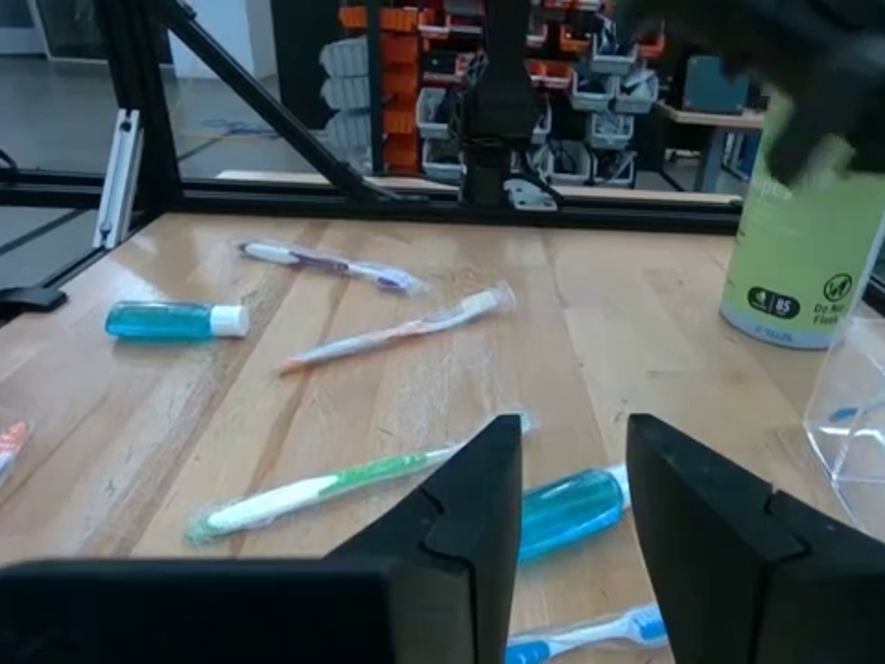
Query: i need the depth for the blue-and-white toothbrush at pixel (637,626)
Use a full sentence.
Result: From the lens, the blue-and-white toothbrush at pixel (637,626) is about 24.9 centimetres away.
Query: Along the gripper's pointing direction, would the small blue tube at pixel (572,508) lie beyond a 33 centimetres advance?
Result: No
Query: Does the blue-and-white toothbrush at pixel (637,626) lie on the left-hand or right-hand side of the gripper? Use a full sentence.
Result: The blue-and-white toothbrush at pixel (637,626) is positioned to the gripper's right.
